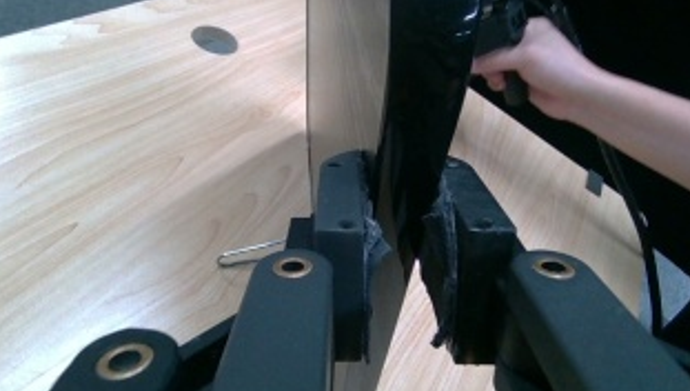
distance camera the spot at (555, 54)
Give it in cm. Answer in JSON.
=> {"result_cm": 44.9}
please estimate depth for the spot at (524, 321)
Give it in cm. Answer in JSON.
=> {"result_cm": 7.0}
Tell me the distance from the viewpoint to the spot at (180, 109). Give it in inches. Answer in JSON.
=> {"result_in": 16.7}
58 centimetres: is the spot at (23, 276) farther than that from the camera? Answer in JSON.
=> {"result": false}
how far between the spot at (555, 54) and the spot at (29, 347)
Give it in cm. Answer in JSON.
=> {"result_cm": 46.7}
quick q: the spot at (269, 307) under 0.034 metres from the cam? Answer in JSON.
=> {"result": false}
